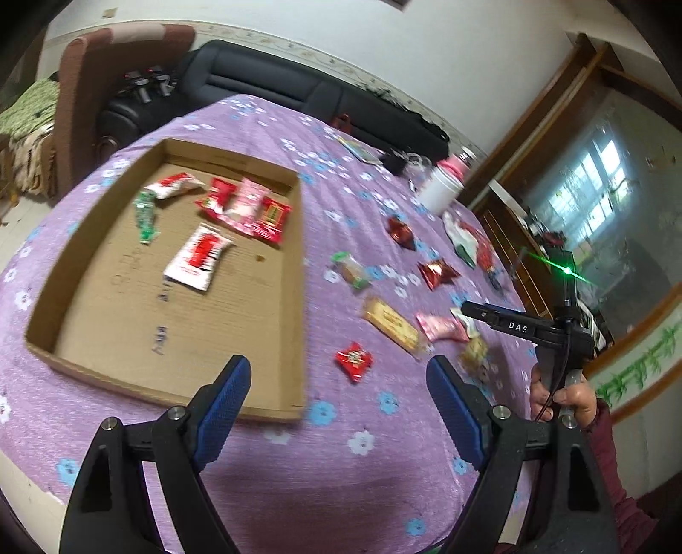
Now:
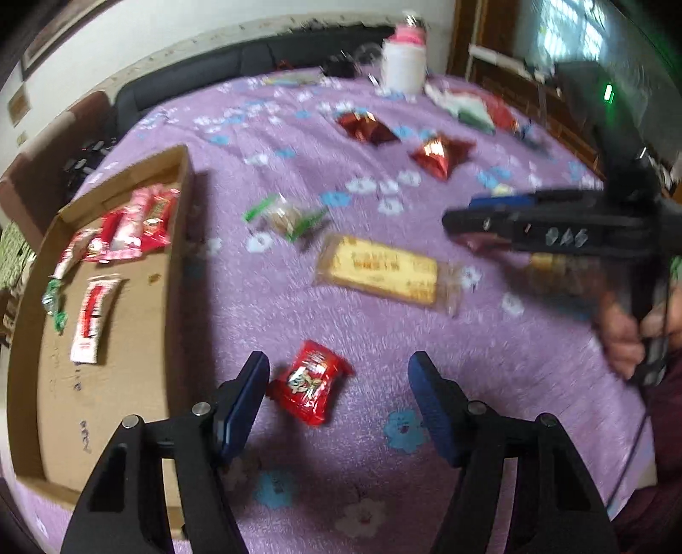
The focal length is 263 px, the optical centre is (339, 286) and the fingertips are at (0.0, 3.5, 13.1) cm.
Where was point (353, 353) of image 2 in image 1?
[372, 357]
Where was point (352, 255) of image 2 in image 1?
[383, 310]
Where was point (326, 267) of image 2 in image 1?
[370, 310]
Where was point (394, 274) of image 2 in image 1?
[399, 328]
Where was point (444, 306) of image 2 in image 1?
[416, 354]
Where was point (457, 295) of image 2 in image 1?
[424, 351]
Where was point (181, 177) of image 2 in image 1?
[295, 201]
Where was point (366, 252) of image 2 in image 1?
[389, 312]
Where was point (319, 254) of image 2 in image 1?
[364, 301]
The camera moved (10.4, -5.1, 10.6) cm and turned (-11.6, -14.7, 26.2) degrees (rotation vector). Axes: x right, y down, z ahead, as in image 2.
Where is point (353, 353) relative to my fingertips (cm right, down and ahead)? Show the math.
In image 1: (372, 357)
Lens distortion: small
With the camera's turn undone = (372, 357) rotated by (11.6, 14.7, -26.2) degrees = (458, 268)
Parallax in x = 458 − 353 = 105 px
Pixels from centre = 458 − 339 = 119 px
Depth = (focal length × move right − pixels from centre × move ahead) / parallax = (263 × 10.4 − 119 × 10.6) / 105 = (2735.2 − 1261.4) / 105 = 1473.8 / 105 = 14.0 cm
Right of the camera = (x − centre x) × depth / focal length = (353 − 339) × 14.0 / 263 = 0.7 cm
Down from the camera = (y − centre y) × depth / focal length = (353 − 286) × 14.0 / 263 = 3.6 cm
From the fingertips = (right, down, depth) − fingertips = (0.7, 3.6, 14.0) − (0.0, 3.5, 13.1) = (0.7, 0.1, 0.9) cm
Is that point where the fingertips would close? maybe
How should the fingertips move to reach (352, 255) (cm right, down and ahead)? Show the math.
In image 1: (383, 310)
Lens distortion: small
With the camera's turn undone = (383, 310) rotated by (11.6, 14.7, -26.2) degrees = (450, 218)
Parallax in x = 450 − 352 = 98 px
Pixels from centre = 450 − 339 = 111 px
Depth = (focal length × move right − pixels from centre × move ahead) / parallax = (263 × 10.4 − 111 × 10.6) / 98 = (2735.2 − 1176.6) / 98 = 1558.6 / 98 = 15.9 cm
Right of the camera = (x − centre x) × depth / focal length = (352 − 339) × 15.9 / 263 = 0.8 cm
Down from the camera = (y − centre y) × depth / focal length = (255 − 286) × 15.9 / 263 = -1.9 cm
From the fingertips = (right, down, depth) − fingertips = (0.8, -1.9, 15.9) − (0.0, 3.5, 13.1) = (0.8, -5.4, 2.8) cm
Is that point where the fingertips would close? no
